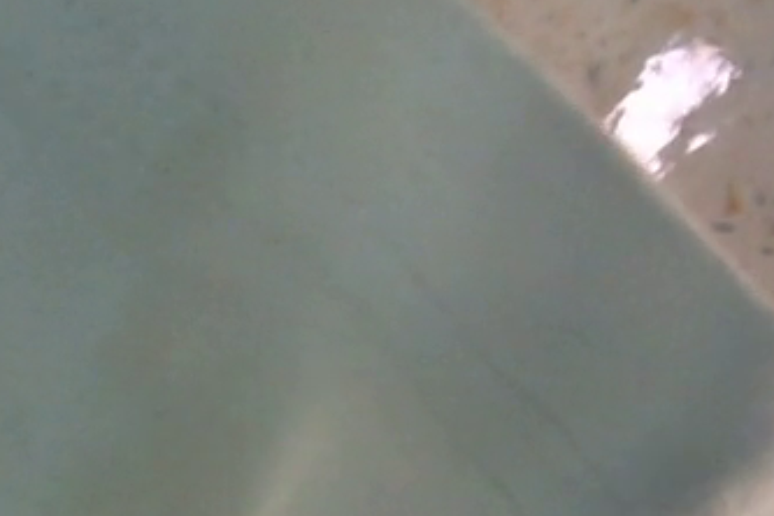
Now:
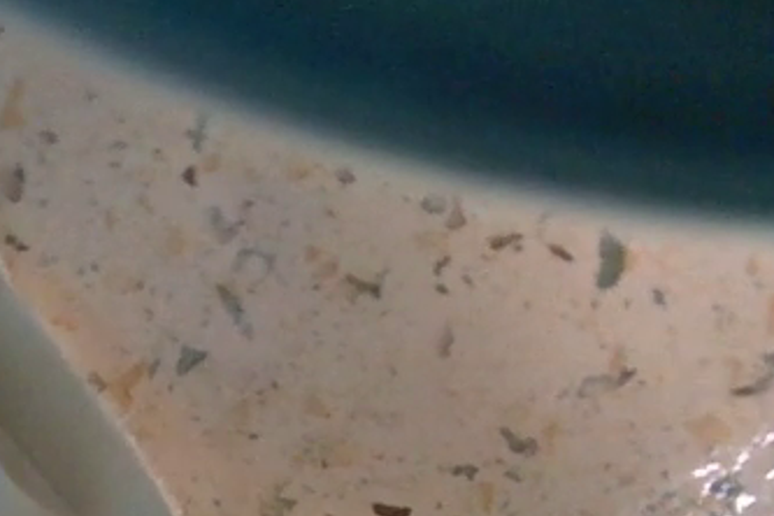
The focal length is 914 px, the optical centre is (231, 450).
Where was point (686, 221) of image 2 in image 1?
out of view
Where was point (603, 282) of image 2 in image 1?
out of view
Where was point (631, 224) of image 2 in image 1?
out of view
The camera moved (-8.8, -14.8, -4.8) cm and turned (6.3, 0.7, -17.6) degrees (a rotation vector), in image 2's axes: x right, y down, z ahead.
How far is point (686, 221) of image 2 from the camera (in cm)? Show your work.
In image 1: out of view, so can't triangulate
Estimated depth ≈ 7.2 cm
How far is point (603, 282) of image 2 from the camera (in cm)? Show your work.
In image 1: out of view, so can't triangulate
Estimated depth ≈ 7.5 cm
